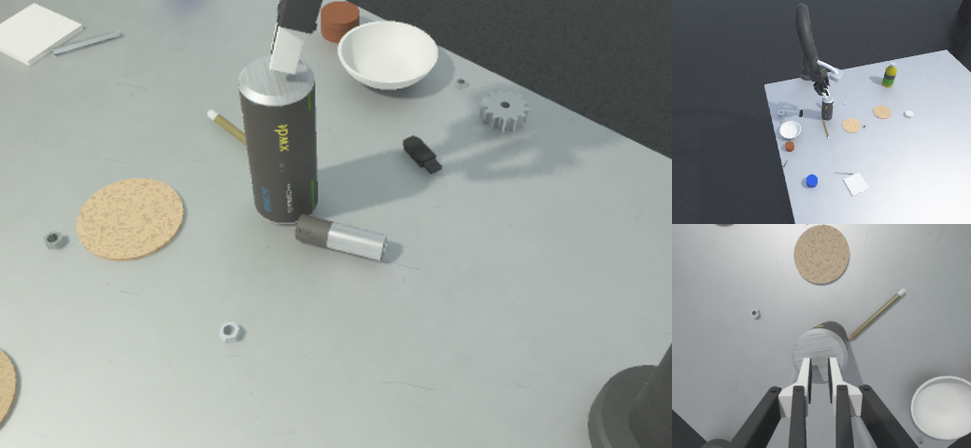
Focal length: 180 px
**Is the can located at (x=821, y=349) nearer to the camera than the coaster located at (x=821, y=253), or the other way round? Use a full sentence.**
The nearer to the camera, of the coaster located at (x=821, y=253) and the can located at (x=821, y=349), is the can.

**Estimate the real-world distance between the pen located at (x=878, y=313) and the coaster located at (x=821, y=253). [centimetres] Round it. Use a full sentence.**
Going straight from the pen located at (x=878, y=313) to the coaster located at (x=821, y=253) covers 12 centimetres.

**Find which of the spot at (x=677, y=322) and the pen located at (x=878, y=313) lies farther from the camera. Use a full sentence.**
As for the spot at (x=677, y=322) and the pen located at (x=878, y=313), the farther away is the spot at (x=677, y=322).

